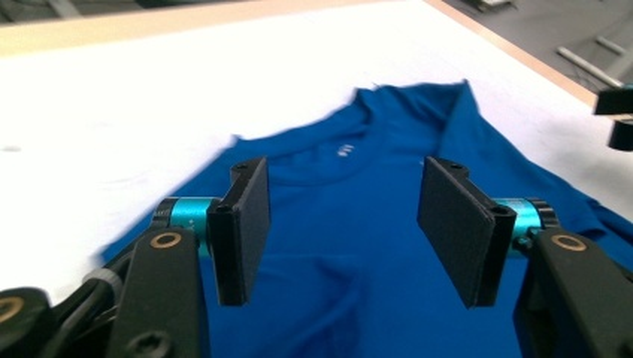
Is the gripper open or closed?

The gripper is open, with a wide gap between its two black jaws.

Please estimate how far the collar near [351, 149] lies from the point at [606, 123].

34.1 centimeters

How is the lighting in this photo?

Bright, with the white surface washed out.

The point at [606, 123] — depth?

37.6 centimeters

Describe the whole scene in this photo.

A blue garment lies on a white tabletop with a light wood-coloured edge. Black gripper parts with teal accents reach in from the left and right, and a grey floor shows beyond the table.

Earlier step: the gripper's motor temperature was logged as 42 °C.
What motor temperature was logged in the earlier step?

The motor temperature was logged as 42 °C.

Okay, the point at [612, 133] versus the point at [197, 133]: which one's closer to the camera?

the point at [197, 133]

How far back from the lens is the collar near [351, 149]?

24.7 centimeters

